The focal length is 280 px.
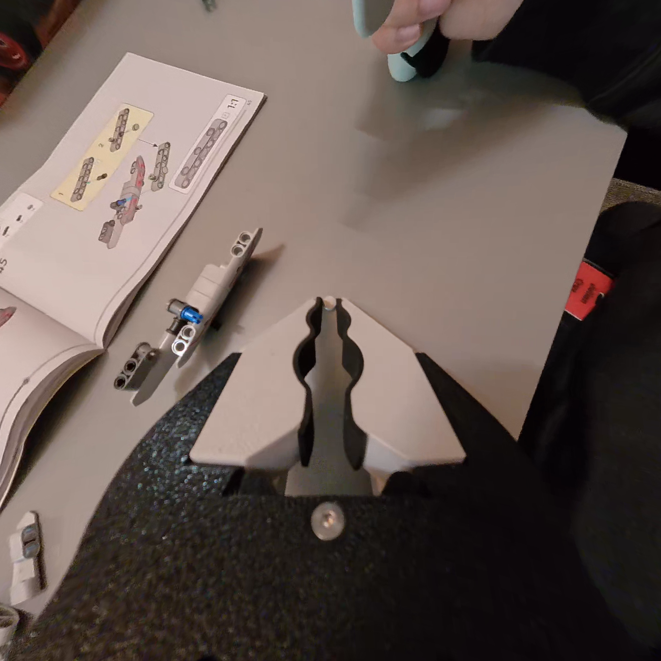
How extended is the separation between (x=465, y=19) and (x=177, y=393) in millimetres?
255

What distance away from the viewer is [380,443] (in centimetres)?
6.7

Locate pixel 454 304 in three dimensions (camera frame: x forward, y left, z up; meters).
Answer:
(0.147, -0.066, 0.014)

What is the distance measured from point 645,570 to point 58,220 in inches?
14.16

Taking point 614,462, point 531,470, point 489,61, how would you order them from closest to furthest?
point 531,470
point 614,462
point 489,61

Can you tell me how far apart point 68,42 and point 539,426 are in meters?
0.440

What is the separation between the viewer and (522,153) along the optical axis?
161 mm

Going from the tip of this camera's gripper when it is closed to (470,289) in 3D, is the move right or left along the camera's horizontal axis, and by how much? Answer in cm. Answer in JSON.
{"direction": "right", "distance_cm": 7.5}

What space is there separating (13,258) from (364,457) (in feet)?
0.831

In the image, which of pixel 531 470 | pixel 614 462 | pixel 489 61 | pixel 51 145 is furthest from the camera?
pixel 51 145

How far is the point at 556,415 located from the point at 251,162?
23.4cm

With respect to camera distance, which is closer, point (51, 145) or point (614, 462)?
point (614, 462)

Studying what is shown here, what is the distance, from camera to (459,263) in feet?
0.499

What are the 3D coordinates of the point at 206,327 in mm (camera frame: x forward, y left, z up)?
(145, 65, 2)

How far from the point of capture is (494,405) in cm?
13.5

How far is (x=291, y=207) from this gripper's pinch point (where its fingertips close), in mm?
68

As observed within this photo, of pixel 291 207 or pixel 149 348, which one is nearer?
pixel 149 348

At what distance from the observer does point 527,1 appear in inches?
5.19

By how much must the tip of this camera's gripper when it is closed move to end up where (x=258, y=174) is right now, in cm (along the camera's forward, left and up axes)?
(2.7, 4.7, 8.6)

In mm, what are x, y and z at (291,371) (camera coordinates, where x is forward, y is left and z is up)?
(88, 12, -13)

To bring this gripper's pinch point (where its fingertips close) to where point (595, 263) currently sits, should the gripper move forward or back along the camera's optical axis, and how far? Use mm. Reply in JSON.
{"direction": "forward", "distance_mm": 58}

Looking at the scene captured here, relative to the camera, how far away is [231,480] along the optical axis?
6.0 centimetres

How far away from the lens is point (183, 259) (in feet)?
0.566

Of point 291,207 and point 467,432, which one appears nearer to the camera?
point 467,432

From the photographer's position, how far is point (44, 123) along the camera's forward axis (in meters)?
0.210

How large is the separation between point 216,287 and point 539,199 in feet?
0.597

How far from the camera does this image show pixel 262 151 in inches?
7.21
